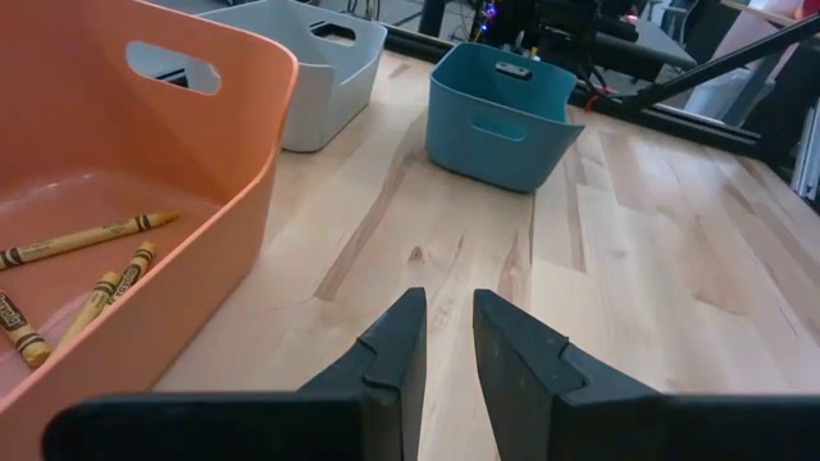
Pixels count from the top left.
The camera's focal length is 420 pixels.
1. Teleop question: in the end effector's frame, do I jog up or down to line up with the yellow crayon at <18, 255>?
down
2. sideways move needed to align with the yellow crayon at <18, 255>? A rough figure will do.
left: 22 centimetres
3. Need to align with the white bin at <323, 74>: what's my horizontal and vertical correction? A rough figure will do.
left: 8 centimetres; up: 6 centimetres
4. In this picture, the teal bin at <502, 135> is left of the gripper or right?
right
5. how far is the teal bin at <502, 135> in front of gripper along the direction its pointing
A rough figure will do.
27 centimetres
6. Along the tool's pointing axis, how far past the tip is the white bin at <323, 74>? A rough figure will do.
25 centimetres
